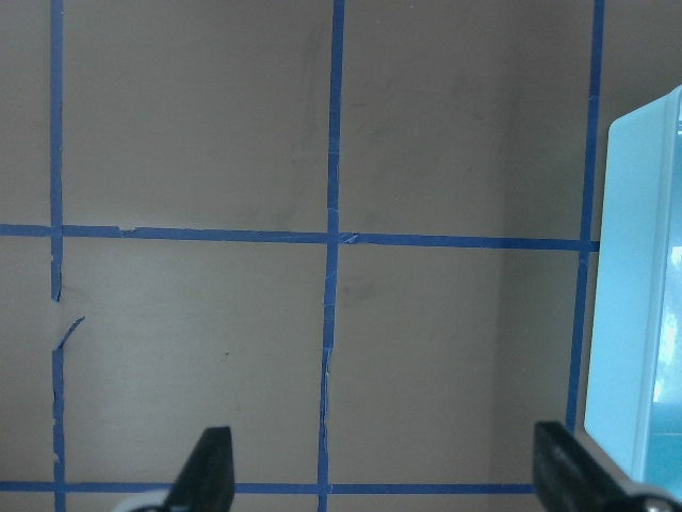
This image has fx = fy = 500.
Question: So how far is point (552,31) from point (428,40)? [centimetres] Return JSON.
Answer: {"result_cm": 11.2}

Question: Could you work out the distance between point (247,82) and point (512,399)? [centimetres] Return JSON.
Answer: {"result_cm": 38.1}

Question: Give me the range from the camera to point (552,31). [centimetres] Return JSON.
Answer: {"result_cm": 43.9}

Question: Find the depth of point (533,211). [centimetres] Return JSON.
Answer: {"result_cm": 45.6}

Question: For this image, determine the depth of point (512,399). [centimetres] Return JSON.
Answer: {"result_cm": 47.5}

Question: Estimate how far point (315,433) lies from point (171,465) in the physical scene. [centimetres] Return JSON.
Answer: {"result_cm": 13.9}

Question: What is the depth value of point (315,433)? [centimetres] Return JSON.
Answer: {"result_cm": 46.9}

